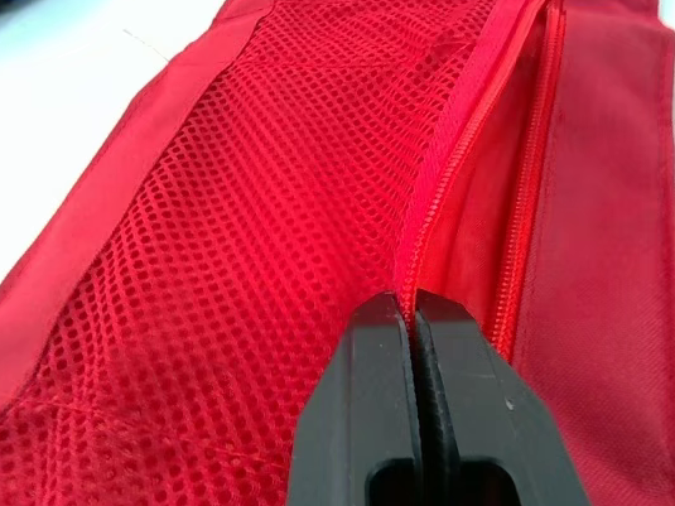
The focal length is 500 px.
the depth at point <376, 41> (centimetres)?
I'd estimate 16.3 centimetres.

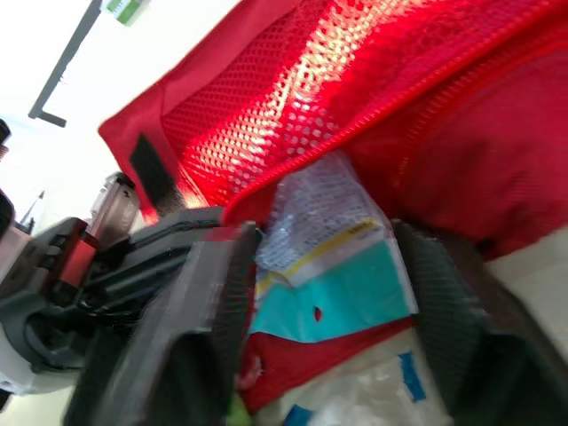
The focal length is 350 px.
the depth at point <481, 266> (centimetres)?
I'd estimate 6.8 centimetres.

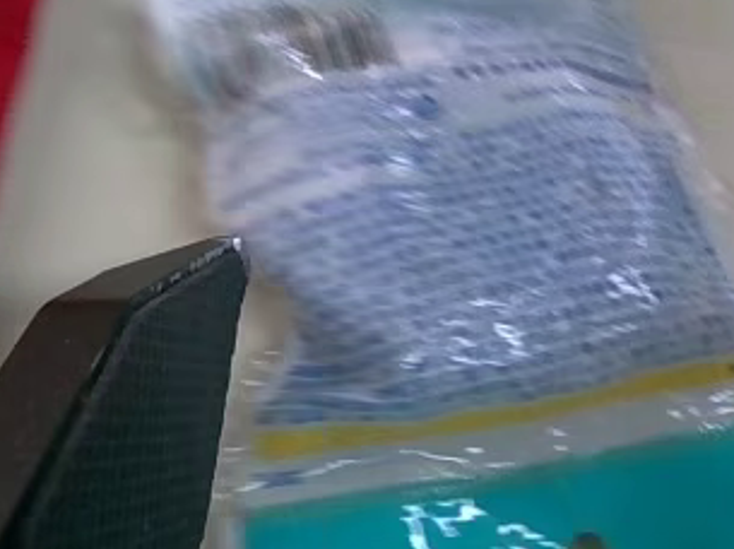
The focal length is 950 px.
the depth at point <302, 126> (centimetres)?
I'd estimate 11.6 centimetres.

